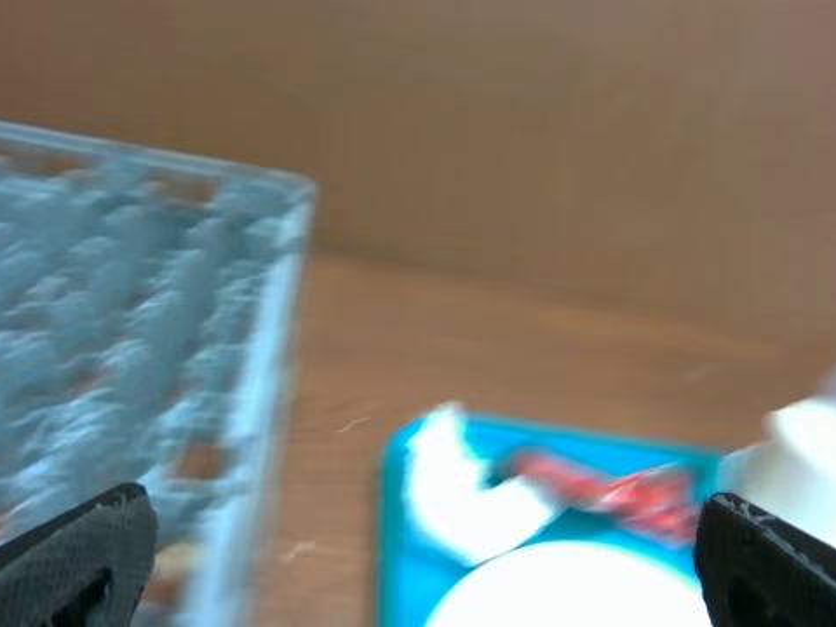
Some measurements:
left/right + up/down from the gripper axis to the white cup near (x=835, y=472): It's 220 mm right and 138 mm down.
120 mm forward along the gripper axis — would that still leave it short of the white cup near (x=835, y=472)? Yes.
